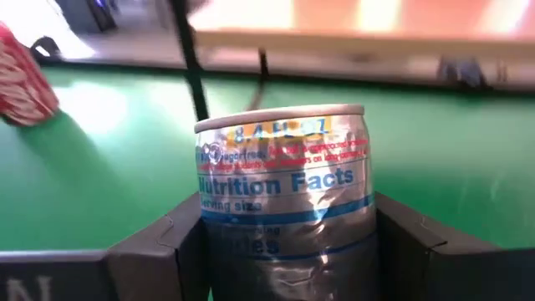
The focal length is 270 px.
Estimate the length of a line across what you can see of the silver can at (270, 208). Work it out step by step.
True span: about 4.7 cm
Opposite edges: (201, 215), (373, 199)
Span in pixels = sqrt((373 - 201)^2 + (215 - 199)^2) = 173 px
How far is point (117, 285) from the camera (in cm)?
3.9
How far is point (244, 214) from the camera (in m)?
0.065
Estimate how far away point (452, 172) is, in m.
0.256
